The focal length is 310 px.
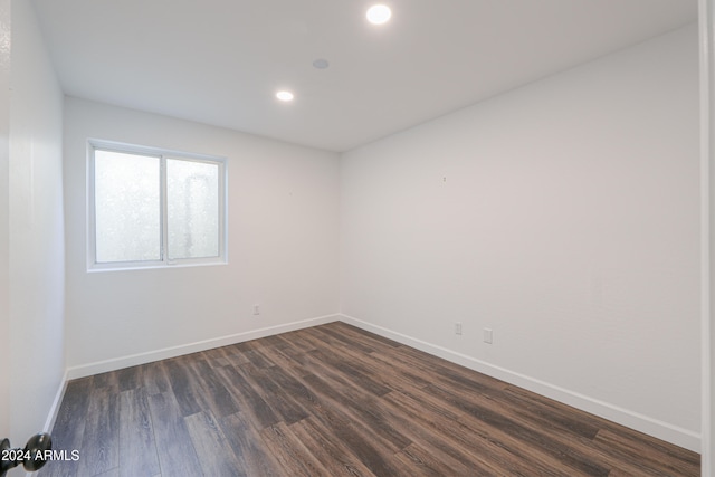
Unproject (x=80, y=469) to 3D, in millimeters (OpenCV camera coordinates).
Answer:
(-1548, 1295, 1717)

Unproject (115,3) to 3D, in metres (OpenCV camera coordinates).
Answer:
(-1.33, -1.29, 1.69)

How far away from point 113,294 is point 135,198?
3.23 feet

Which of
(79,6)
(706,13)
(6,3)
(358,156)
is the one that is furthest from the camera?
(358,156)

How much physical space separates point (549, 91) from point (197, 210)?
12.1 feet

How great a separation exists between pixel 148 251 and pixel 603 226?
413 centimetres

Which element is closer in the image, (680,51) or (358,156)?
(680,51)

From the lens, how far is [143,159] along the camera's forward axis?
3244mm

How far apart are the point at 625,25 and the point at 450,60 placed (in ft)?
3.31

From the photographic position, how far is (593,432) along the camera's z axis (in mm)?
2008

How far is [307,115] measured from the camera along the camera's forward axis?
10.6 feet

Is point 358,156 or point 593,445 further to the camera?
point 358,156

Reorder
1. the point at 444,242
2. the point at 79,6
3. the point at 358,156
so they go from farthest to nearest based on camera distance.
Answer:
the point at 358,156 → the point at 444,242 → the point at 79,6

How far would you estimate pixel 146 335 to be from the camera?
3121 mm

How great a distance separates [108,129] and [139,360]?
2275 millimetres

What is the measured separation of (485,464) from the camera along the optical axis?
175 cm

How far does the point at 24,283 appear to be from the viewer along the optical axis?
1.53m

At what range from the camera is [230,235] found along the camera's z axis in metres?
3.65

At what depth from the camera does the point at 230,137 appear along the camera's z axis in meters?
3.65

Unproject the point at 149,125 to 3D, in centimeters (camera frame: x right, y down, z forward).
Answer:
(-212, -115, 312)

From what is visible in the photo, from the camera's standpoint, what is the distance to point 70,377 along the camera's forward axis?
2738 millimetres

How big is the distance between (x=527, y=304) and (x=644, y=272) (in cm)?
80
